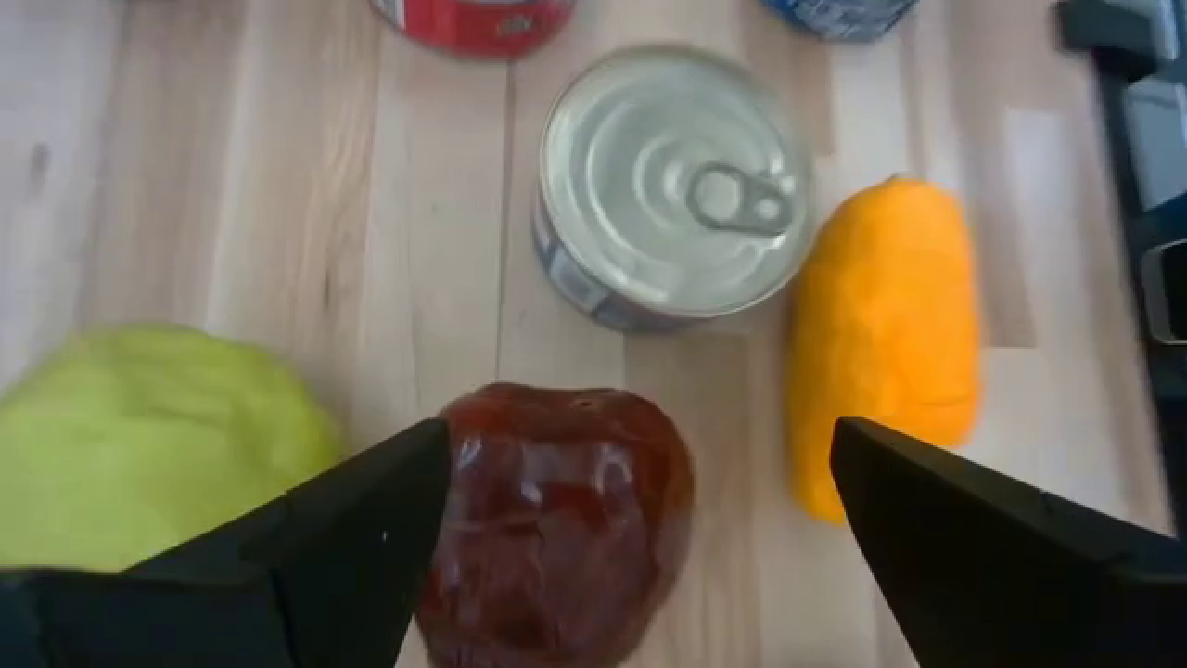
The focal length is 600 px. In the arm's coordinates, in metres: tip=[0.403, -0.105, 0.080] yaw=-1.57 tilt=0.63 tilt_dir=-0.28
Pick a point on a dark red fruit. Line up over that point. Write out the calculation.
Dark red fruit: at (555, 511)
Where the gripper would land: (576, 467)
Offset right in the image ≈ -0.017 m
Offset up in the image ≈ -0.012 m
Image right, in the arm's axes = (cos(yaw), sin(yaw)) = (cos(-1.57), sin(-1.57)) = (0.001, -1.000)
Image up, in the arm's axes = (-sin(yaw), cos(yaw)) = (1.000, 0.001)
Move = offset right * image right + offset up * image up = -0.017 * (0.001, -1.000) + (-0.012) * (1.000, 0.001) = (-0.012, 0.017) m
New position = tip + move = (0.403, -0.105) + (-0.012, 0.017) = (0.391, -0.088) m
Distance to move = sqrt((-0.012)^2 + 0.017^2) = 0.021 m
Already lined up (within 0.02 m)? 0.021 >= 0.02, so no
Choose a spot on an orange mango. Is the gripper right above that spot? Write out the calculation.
Orange mango: at (887, 334)
Where the gripper would land: (576, 467)
Offset right in the image ≈ 0.087 m
Offset up in the image ≈ 0.037 m
Image right, in the arm's axes = (cos(yaw), sin(yaw)) = (cos(-1.57), sin(-1.57)) = (0.001, -1.000)
Image up, in the arm's axes = (-sin(yaw), cos(yaw)) = (1.000, 0.001)
Move = offset right * image right + offset up * image up = 0.087 * (0.001, -1.000) + 0.037 * (1.000, 0.001) = (0.037, -0.087) m
New position = tip + move = (0.403, -0.105) + (0.037, -0.087) = (0.440, -0.192) m
Distance to move = sqrt(0.037^2 + (-0.087)^2) = 0.095 m
Lined up (within 0.02 m)? 0.095 >= 0.02, so no
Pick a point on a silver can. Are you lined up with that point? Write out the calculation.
Silver can: at (677, 186)
Where the gripper would land: (576, 467)
Offset right in the image ≈ 0.021 m
Offset up in the image ≈ 0.077 m
Image right, in the arm's axes = (cos(yaw), sin(yaw)) = (cos(-1.57), sin(-1.57)) = (0.001, -1.000)
Image up, in the arm's axes = (-sin(yaw), cos(yaw)) = (1.000, 0.001)
Move = offset right * image right + offset up * image up = 0.021 * (0.001, -1.000) + 0.077 * (1.000, 0.001) = (0.077, -0.021) m
New position = tip + move = (0.403, -0.105) + (0.077, -0.021) = (0.480, -0.126) m
Distance to move = sqrt(0.077^2 + (-0.021)^2) = 0.080 m
Lined up (within 0.02 m)? 0.080 >= 0.02, so no
